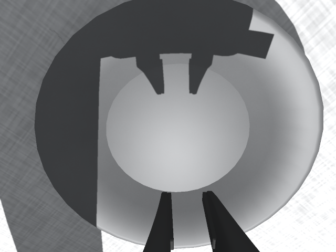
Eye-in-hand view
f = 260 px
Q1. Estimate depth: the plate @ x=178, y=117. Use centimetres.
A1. Approximately 15.8 cm

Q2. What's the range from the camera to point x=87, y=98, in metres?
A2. Approximately 0.145 m

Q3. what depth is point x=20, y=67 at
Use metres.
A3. Approximately 0.148 m

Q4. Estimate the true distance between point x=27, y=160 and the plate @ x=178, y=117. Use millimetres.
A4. Approximately 105 mm

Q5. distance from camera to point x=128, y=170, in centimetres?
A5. Approximately 17.4 cm

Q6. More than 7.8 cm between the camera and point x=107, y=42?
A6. Yes

